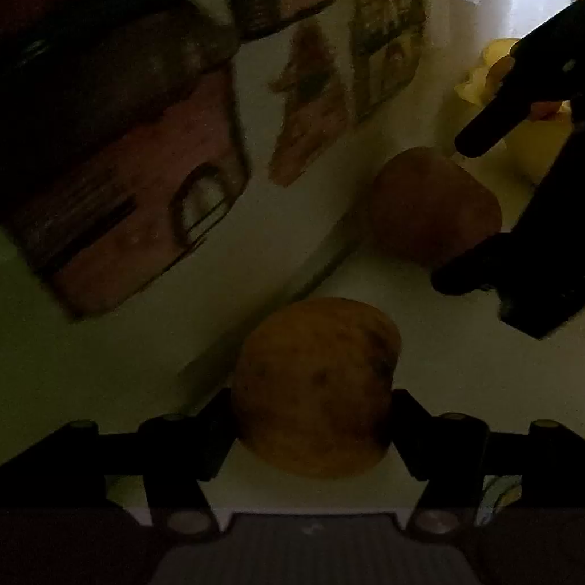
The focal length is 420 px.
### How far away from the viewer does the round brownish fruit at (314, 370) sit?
Around 4.7 in.

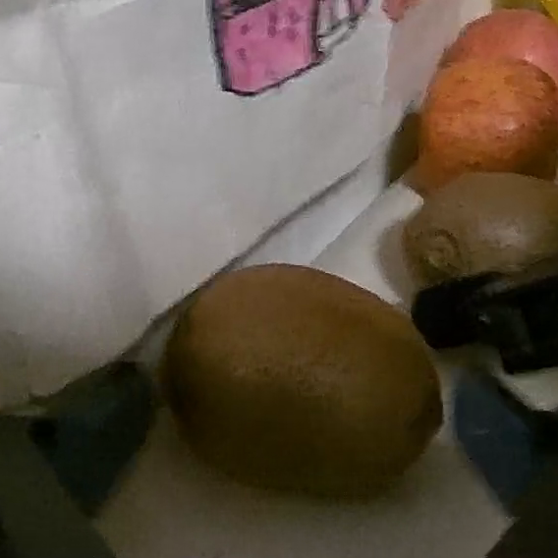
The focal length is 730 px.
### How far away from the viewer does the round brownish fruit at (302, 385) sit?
Around 5.7 in.

